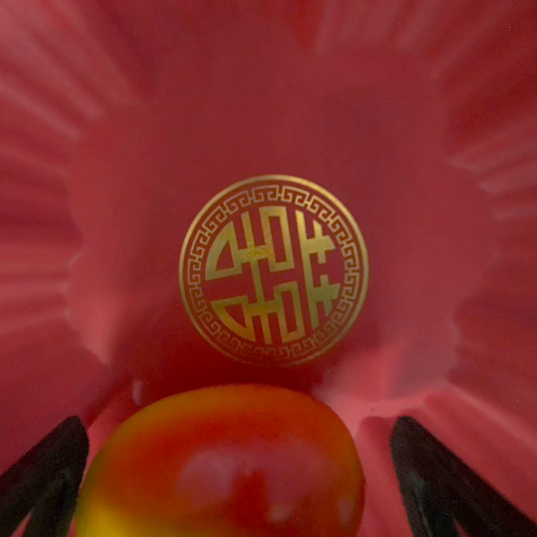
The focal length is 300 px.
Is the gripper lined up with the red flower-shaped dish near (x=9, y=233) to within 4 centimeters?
no
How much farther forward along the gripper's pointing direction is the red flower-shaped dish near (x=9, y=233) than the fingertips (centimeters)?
2.2
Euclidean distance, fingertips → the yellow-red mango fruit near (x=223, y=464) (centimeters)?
2.2
